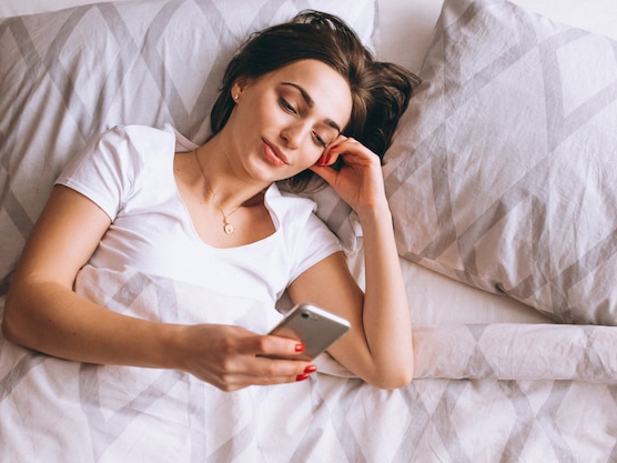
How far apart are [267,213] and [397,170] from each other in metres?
0.27

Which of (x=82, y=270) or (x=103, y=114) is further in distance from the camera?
(x=103, y=114)

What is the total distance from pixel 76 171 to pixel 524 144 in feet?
2.63

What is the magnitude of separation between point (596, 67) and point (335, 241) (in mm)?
588

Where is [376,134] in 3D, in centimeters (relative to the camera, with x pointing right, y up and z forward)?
(14, 20, 150)

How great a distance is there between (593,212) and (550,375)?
1.00ft

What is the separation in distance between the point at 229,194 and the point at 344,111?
0.87 ft

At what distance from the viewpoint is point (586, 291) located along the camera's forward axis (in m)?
1.36

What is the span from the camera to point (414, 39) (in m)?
1.57

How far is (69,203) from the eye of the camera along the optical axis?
1.21m

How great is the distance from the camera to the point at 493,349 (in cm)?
132

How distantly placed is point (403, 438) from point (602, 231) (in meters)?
0.52

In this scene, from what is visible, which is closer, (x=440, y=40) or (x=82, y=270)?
(x=82, y=270)

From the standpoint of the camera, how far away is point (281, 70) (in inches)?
52.4

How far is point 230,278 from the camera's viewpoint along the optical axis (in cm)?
131

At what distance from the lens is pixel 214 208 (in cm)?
137

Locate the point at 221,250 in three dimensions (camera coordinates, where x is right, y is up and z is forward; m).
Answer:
(-0.16, -0.03, 1.30)

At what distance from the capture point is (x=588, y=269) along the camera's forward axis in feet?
4.41

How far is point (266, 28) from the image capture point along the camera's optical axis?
4.86 feet

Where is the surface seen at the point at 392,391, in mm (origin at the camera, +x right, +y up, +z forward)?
(153, -292, 1333)
